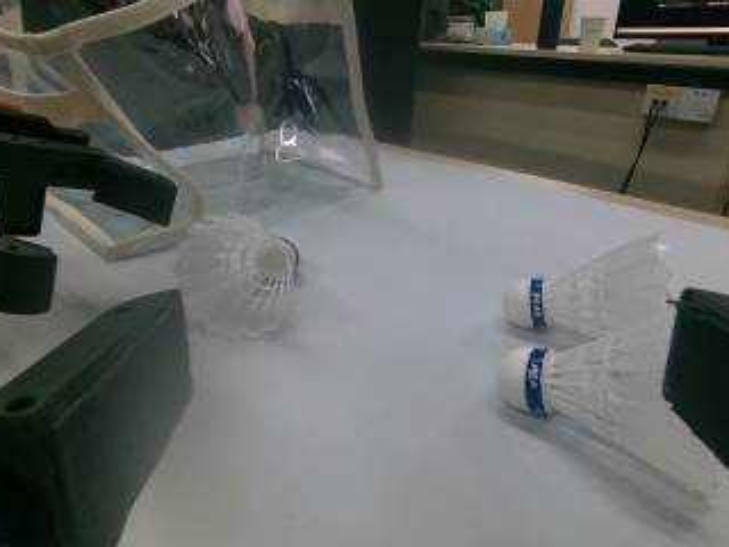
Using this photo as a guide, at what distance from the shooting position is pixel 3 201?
0.229 m

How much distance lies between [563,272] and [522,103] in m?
1.342

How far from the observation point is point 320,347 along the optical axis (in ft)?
0.803

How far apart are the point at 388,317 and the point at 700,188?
4.395 ft

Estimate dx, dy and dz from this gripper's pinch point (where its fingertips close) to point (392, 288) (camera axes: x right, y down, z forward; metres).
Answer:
(0.005, 0.003, 0.188)

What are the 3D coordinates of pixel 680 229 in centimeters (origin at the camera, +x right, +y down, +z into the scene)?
(25.0, -3.5, 38.0)

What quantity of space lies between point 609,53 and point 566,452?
141.8 centimetres

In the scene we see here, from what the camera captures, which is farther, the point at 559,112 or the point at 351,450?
the point at 559,112

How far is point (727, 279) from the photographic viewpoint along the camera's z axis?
0.305 meters

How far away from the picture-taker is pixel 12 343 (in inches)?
9.97

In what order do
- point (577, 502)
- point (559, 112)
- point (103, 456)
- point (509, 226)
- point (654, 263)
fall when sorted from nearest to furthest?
point (103, 456) < point (577, 502) < point (654, 263) < point (509, 226) < point (559, 112)

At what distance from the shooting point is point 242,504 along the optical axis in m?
0.166

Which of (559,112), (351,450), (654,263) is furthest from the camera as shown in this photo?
(559,112)

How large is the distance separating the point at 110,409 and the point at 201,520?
117mm

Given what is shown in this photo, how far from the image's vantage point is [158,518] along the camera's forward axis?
162mm

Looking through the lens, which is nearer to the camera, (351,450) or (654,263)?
(351,450)

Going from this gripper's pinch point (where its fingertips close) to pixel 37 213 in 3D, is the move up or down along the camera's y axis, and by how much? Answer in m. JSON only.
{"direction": "up", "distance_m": 0.035}

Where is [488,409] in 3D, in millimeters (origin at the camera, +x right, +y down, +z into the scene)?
(52, 56, 204)

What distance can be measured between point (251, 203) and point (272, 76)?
0.108m

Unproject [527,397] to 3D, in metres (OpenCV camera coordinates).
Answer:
(0.063, 0.048, 0.190)

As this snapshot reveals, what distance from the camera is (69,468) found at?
5.7 cm

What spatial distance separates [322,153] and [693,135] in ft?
3.938

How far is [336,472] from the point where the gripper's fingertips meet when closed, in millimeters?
94

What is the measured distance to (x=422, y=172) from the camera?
0.517 meters

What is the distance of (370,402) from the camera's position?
0.686 ft

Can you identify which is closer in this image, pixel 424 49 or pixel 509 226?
pixel 509 226

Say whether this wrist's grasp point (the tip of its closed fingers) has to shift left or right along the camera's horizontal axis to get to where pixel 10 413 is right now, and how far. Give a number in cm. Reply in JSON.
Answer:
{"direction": "left", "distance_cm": 4.9}
